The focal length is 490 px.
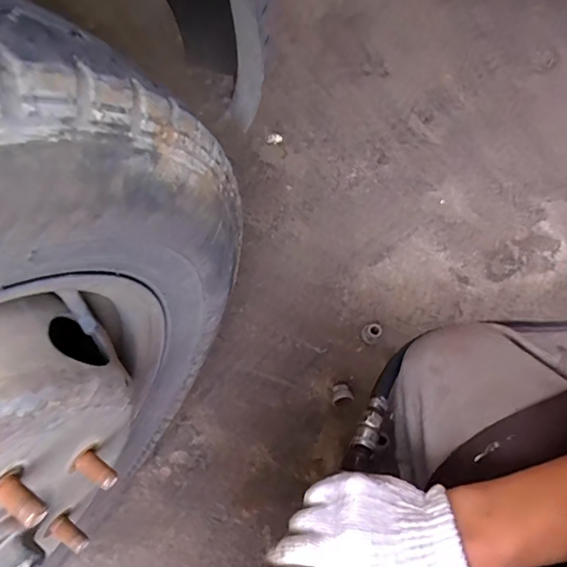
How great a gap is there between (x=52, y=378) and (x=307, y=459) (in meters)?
0.478

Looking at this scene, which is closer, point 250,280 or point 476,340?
point 476,340

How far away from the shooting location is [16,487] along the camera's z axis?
26.7 centimetres

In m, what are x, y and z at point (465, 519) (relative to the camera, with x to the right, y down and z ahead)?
(0.123, 0.159, 0.333)

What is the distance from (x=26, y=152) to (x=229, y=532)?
0.585 meters

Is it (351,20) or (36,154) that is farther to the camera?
(351,20)

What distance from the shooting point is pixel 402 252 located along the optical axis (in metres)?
0.848

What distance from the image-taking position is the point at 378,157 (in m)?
0.941

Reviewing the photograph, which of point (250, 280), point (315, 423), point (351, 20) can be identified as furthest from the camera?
point (351, 20)

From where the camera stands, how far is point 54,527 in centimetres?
38.1

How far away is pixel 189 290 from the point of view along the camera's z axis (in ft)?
1.277

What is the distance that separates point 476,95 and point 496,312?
49.4 centimetres

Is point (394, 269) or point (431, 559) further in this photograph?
point (394, 269)

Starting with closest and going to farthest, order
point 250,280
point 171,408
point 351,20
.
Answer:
point 171,408 → point 250,280 → point 351,20

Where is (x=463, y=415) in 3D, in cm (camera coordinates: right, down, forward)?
(15.2, 11.1, 41.7)

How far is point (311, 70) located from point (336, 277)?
46.8 centimetres

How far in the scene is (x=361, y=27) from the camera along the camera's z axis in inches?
43.37

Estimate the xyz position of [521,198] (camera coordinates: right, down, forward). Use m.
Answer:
(0.436, -0.156, 0.906)

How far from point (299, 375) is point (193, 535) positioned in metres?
0.255

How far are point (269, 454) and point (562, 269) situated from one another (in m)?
0.585

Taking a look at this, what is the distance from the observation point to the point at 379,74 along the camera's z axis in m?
1.035

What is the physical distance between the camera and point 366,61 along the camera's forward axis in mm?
1050

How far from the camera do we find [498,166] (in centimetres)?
92.5
